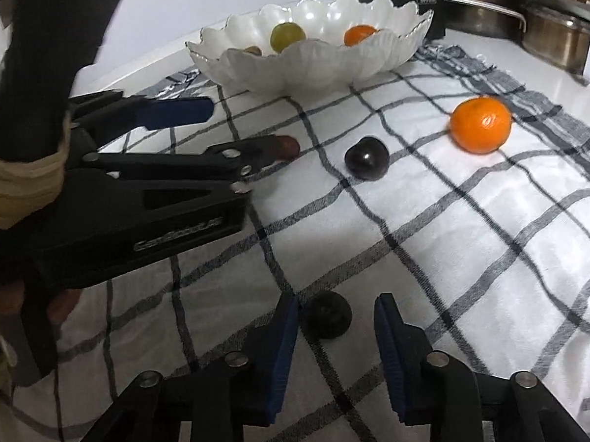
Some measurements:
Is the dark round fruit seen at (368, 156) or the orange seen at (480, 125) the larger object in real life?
orange

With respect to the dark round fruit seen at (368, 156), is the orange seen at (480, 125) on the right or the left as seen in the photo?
right

